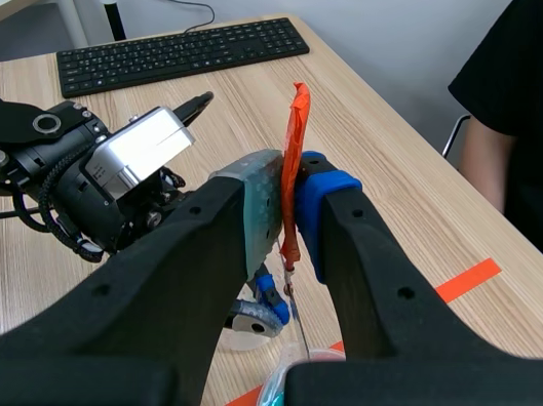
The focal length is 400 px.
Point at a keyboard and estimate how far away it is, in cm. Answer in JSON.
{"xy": [112, 67], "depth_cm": 65.3}
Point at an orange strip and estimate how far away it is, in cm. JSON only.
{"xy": [479, 273], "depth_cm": 46.5}
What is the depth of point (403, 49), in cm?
88.1
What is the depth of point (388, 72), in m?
0.927
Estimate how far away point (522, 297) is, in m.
0.448
